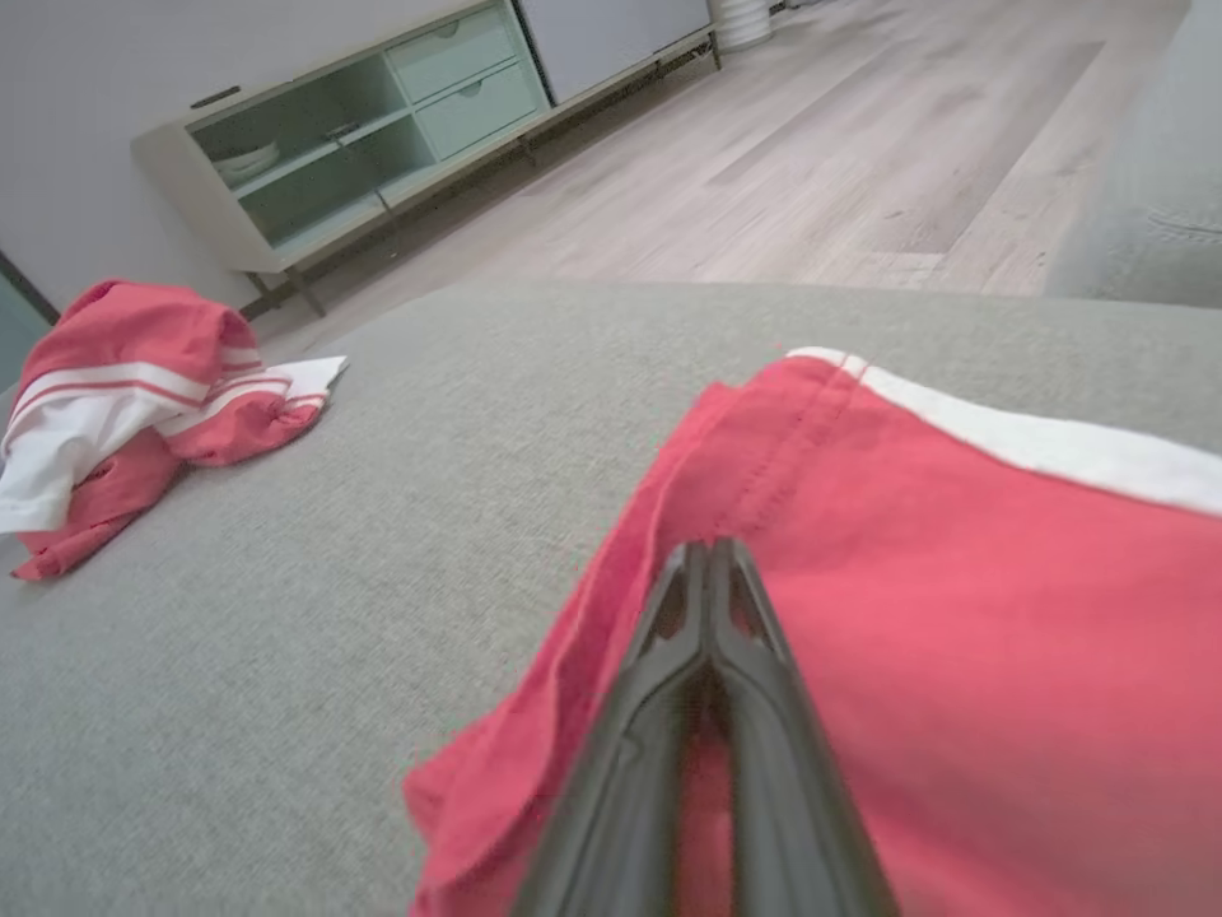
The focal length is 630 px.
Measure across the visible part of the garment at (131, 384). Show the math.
Physical span ~ 10.1 cm
Endpoints: (81, 297), (180, 468)
Span in the image = sqrt((180 - 81)**2 + (468 - 297)**2) = 198 px
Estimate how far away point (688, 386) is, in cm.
22.9
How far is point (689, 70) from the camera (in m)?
2.704
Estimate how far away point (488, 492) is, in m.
0.212
